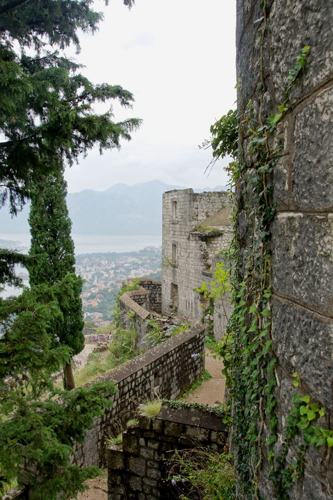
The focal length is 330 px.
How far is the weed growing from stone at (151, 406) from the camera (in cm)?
392.4
